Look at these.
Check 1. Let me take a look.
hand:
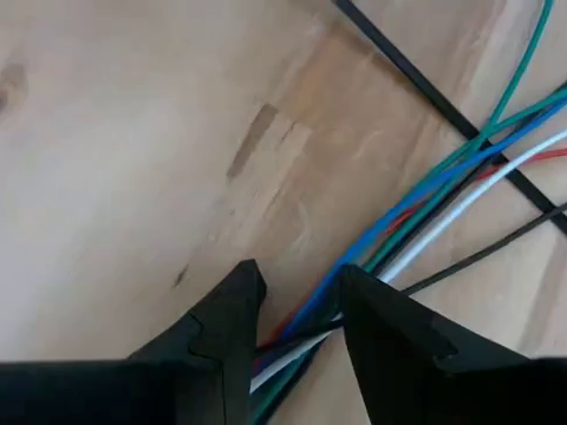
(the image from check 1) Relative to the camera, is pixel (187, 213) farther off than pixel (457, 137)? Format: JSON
{"estimate": false}
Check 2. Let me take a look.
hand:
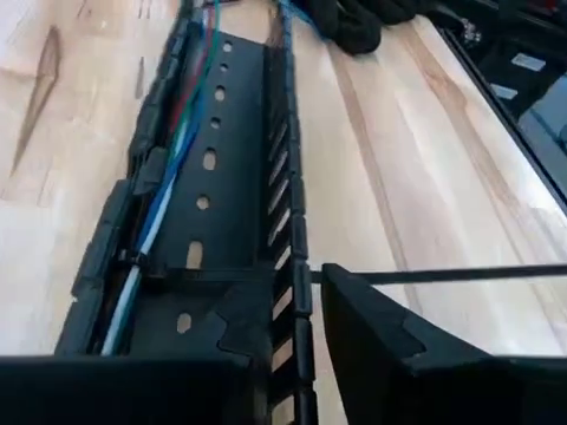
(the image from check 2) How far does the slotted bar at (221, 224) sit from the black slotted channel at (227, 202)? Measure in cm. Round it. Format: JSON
{"estimate_cm": 1}
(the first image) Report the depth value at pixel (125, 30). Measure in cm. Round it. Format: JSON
{"estimate_cm": 12}
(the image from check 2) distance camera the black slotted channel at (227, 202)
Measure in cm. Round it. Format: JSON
{"estimate_cm": 14}
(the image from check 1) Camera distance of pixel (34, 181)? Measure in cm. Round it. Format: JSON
{"estimate_cm": 10}
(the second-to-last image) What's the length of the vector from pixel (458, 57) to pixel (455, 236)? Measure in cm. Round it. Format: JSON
{"estimate_cm": 6}
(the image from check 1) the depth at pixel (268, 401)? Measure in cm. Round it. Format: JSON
{"estimate_cm": 10}
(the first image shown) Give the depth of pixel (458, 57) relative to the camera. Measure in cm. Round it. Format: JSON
{"estimate_cm": 14}
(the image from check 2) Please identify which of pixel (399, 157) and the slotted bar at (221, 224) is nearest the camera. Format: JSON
{"estimate": "slotted bar at (221, 224)"}
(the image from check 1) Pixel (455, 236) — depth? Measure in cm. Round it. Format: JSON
{"estimate_cm": 12}
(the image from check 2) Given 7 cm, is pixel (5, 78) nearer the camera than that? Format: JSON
{"estimate": false}
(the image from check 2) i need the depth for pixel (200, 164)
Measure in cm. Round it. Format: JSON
{"estimate_cm": 15}
